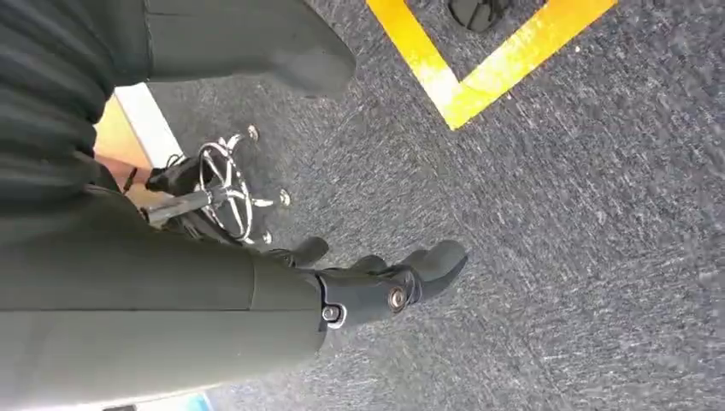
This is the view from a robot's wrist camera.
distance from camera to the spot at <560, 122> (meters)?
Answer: 0.534 meters from the camera.
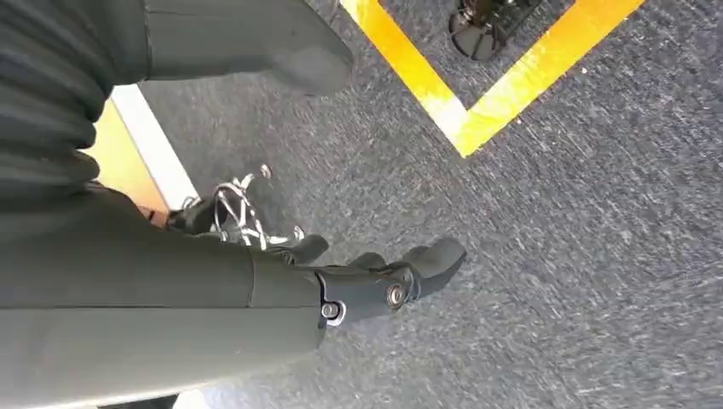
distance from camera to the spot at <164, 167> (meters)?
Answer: 1.507 meters from the camera.
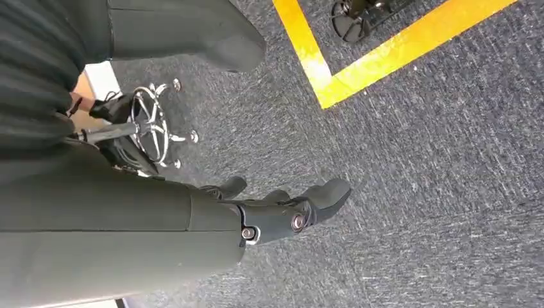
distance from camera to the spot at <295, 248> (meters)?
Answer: 0.847 meters from the camera.
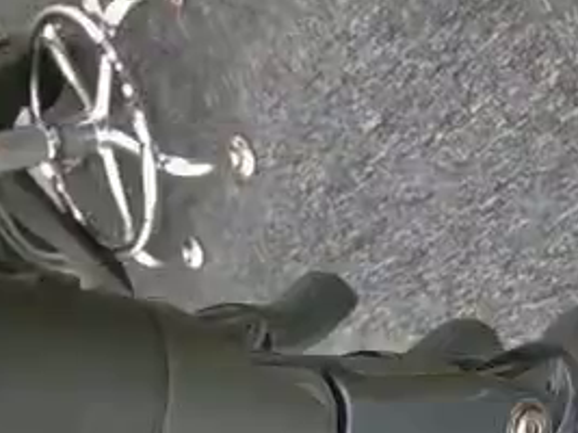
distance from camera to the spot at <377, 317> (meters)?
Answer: 0.968 meters from the camera.
